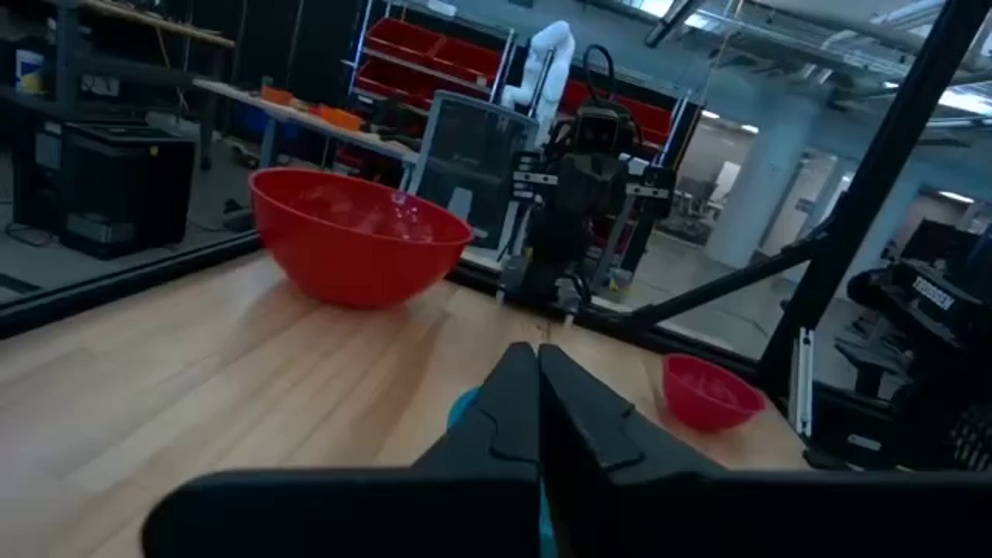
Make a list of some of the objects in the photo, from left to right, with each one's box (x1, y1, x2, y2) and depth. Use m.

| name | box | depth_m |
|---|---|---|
| wooden workbench | [0, 254, 803, 558] | 0.323 |
| black computer case | [60, 124, 195, 257] | 2.068 |
| wooden workbench | [194, 79, 418, 167] | 2.494 |
| large red bowl | [250, 169, 471, 308] | 0.442 |
| orange plastic object | [260, 85, 293, 105] | 2.760 |
| orange plastic object | [315, 104, 361, 132] | 2.705 |
| red plastic bin | [356, 59, 429, 104] | 3.425 |
| red plastic bin | [366, 19, 443, 65] | 3.393 |
| black office chair | [409, 91, 538, 250] | 2.184 |
| red plastic bin | [414, 76, 488, 110] | 3.431 |
| red plastic bin | [428, 37, 501, 87] | 3.422 |
| small red bowl | [662, 353, 766, 431] | 0.537 |

